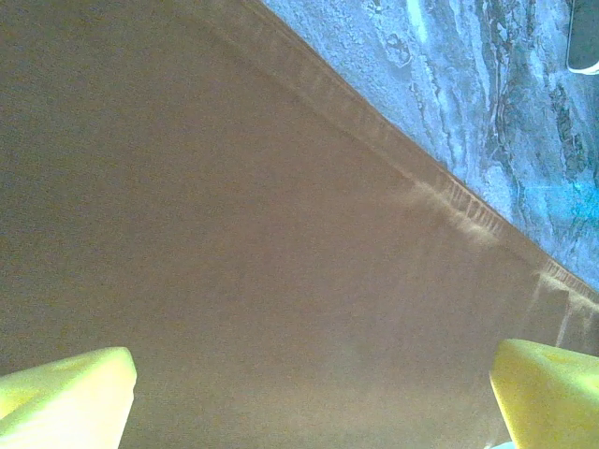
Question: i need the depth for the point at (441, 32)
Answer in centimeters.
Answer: Roughly 24 cm.

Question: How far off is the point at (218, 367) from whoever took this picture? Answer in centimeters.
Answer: The depth is 19 cm.

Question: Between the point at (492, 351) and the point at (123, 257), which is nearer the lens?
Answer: The point at (123, 257) is nearer.

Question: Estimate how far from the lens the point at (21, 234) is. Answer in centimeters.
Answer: Looks like 13 cm.

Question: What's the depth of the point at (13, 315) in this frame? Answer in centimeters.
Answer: 13 cm or so.

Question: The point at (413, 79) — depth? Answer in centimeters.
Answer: Approximately 23 cm.

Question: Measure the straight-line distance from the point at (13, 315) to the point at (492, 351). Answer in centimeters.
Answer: Just about 37 cm.

